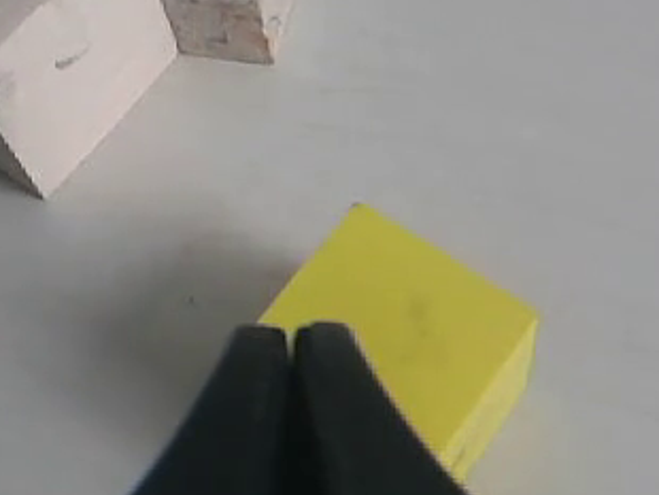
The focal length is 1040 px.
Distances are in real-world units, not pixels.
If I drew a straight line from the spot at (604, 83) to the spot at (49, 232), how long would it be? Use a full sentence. The spot at (49, 232) lies at a distance from the spot at (604, 83) of about 21 cm.
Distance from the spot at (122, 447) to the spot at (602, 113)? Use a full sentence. The Euclidean distance from the spot at (602, 113) to the spot at (122, 447) measures 20 cm.
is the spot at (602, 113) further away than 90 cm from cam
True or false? false
